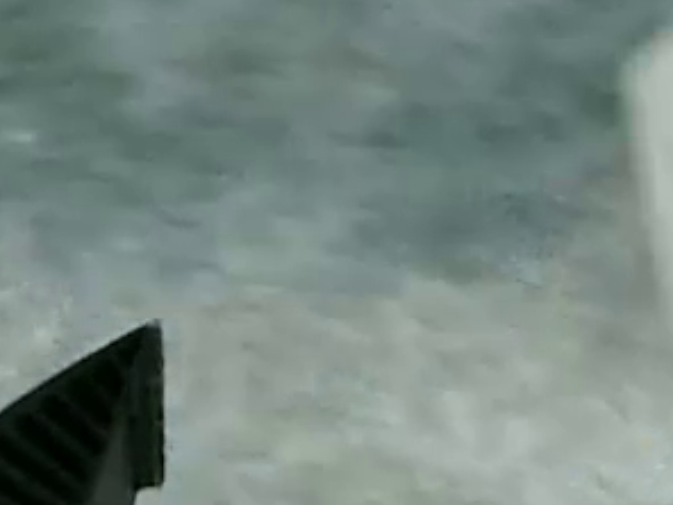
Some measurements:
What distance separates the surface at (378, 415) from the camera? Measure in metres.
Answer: Roughly 0.189 m
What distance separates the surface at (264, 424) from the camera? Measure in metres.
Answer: Roughly 0.185 m
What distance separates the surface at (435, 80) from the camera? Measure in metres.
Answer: Roughly 0.151 m
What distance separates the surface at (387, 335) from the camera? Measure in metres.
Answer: Roughly 0.178 m
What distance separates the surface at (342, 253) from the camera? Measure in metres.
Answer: Roughly 0.166 m
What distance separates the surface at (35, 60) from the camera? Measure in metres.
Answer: Roughly 0.136 m
